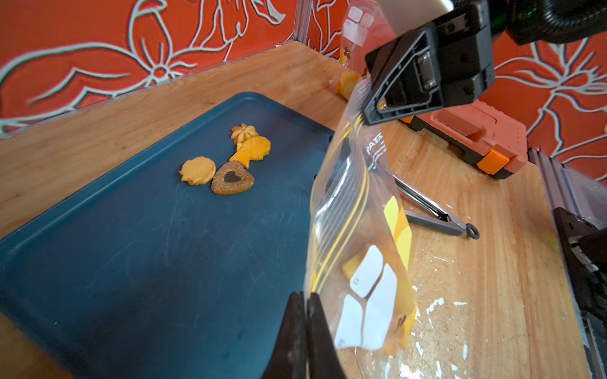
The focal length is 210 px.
**Question:** Distance from camera: which is greater, the spot at 115,318 or the spot at 343,35?
**Answer:** spot at 343,35

**Question:** Which is the more faraway one, the spot at 172,57 or the tray at pixel 131,246?
**Answer:** spot at 172,57

**Question:** how far is the tray at pixel 131,246 from the spot at 343,35 in real life
[millimetres] Just the number.
**Answer:** 497

**Question:** The spot at 140,22 is further than the spot at 392,74 by how much, in millimetres? Just the number.
**Answer:** 182

**Question:** Report the point-to-point distance between the spot at 172,57 and the spot at 147,356. [millimetres] Just the number.
**Answer:** 458

